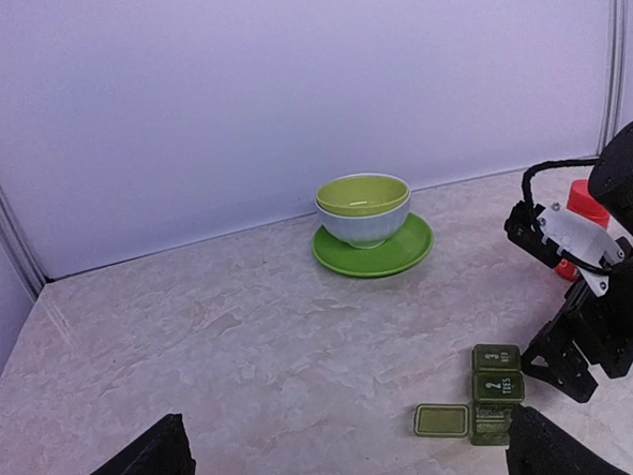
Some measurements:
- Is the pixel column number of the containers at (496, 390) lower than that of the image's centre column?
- no
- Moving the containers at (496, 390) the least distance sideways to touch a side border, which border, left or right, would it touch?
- right
